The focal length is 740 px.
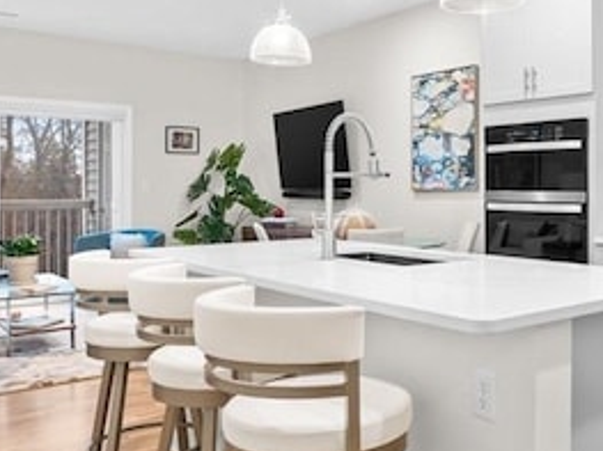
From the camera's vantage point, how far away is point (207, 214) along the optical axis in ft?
26.4

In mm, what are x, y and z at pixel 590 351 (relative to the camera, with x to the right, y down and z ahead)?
(749, 329, 1834)

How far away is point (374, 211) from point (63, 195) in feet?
11.2

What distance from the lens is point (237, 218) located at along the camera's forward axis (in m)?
7.93

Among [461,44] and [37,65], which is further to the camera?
[37,65]

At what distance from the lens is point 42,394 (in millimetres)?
4633

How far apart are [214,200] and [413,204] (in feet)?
8.23

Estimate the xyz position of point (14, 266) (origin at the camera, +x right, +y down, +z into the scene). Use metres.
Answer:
(-2.14, 0.29, 6.24)

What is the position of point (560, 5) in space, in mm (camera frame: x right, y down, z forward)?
(1405, -1199, 3751)

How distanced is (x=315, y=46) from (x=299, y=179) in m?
1.28

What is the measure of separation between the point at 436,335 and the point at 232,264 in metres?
1.14

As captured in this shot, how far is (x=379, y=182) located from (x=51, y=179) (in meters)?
3.50

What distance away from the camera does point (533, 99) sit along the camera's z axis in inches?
157

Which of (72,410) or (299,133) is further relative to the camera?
(299,133)

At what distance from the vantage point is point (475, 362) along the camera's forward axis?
1.83 meters

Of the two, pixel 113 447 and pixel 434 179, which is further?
pixel 434 179

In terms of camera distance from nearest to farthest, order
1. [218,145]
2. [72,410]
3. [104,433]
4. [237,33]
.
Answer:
[104,433], [72,410], [237,33], [218,145]

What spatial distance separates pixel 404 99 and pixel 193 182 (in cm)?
310

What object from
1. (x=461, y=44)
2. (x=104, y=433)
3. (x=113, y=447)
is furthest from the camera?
(x=461, y=44)

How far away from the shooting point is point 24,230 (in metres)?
7.72

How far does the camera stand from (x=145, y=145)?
7929 millimetres

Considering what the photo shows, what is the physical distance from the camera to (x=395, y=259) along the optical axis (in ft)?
9.71

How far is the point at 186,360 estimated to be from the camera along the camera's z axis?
232 centimetres
